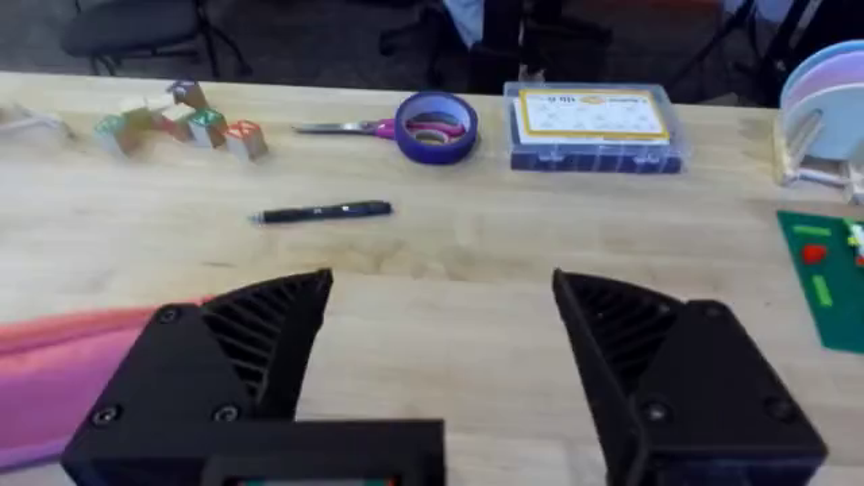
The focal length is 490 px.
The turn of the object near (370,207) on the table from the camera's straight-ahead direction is 84 degrees.
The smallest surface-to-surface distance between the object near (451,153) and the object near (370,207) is 74mm.
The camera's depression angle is 49 degrees.
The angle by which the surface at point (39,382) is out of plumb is 27 degrees.
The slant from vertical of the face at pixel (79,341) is 67 degrees.
